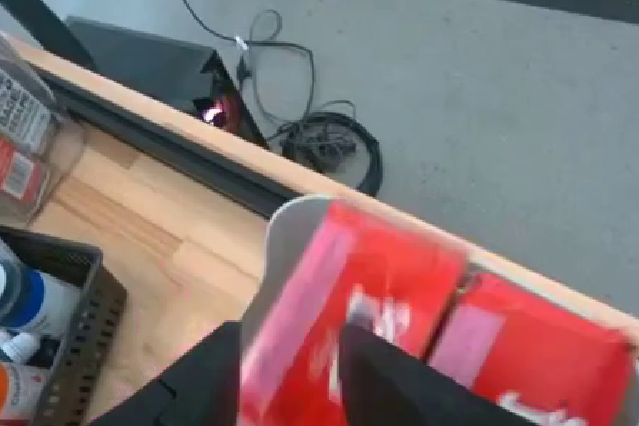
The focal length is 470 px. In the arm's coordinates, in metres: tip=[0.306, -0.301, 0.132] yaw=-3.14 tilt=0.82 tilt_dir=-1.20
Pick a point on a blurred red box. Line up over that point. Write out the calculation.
Blurred red box: pixel (305, 346)
Going straight down, the gripper lands at: (315, 350)
Error right in the picture ≈ -0.003 m
Error up in the picture ≈ 0.001 m
Picture right, in the arm's axes = (cos(yaw), sin(yaw)) = (cos(-3.14), sin(-3.14)) = (-1.000, -0.002)
Picture up, in the arm's axes = (-sin(yaw), cos(yaw)) = (0.002, -1.000)
Move = error right * picture right + error up * picture up = -0.003 * (-1.000, -0.002) + 0.001 * (0.002, -1.000) = (0.003, -0.001) m
New position = tip + move = (0.306, -0.301) + (0.003, -0.001) = (0.309, -0.302) m
Length of the move = sqrt(0.003^2 + (-0.001)^2) = 0.003 m
Lined up before the move (within 0.02 m)? 0.003 < 0.02, so yes
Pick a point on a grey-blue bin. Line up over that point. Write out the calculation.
Grey-blue bin: pixel (293, 235)
Going straight down, the gripper lands at: (315, 350)
Error right in the picture ≈ -0.020 m
Error up in the picture ≈ 0.060 m
Picture right, in the arm's axes = (cos(yaw), sin(yaw)) = (cos(-3.14), sin(-3.14)) = (-1.000, -0.002)
Picture up, in the arm's axes = (-sin(yaw), cos(yaw)) = (0.002, -1.000)
Move = error right * picture right + error up * picture up = -0.020 * (-1.000, -0.002) + 0.060 * (0.002, -1.000) = (0.020, -0.060) m
New position = tip + move = (0.306, -0.301) + (0.020, -0.060) = (0.326, -0.361) m
Length of the move = sqrt(0.020^2 + (-0.060)^2) = 0.063 m
Lined up before the move (within 0.02 m)? 0.063 >= 0.02, so no
